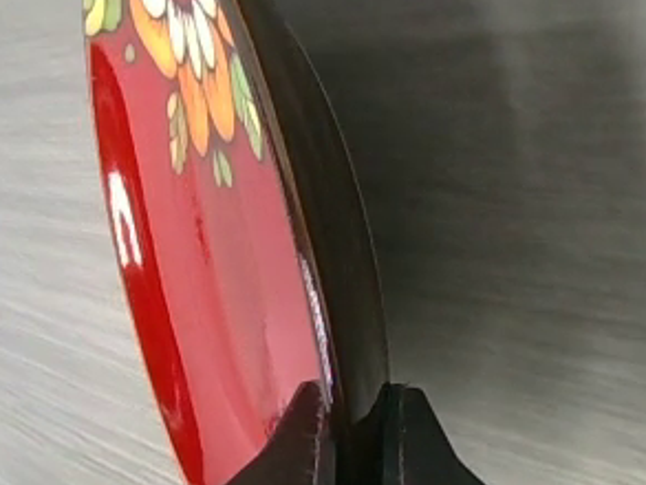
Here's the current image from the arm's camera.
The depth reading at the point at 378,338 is 5 inches.
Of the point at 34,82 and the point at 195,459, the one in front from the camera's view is the point at 195,459.
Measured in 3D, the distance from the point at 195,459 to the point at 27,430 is 8 inches.
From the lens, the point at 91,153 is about 11 inches away.
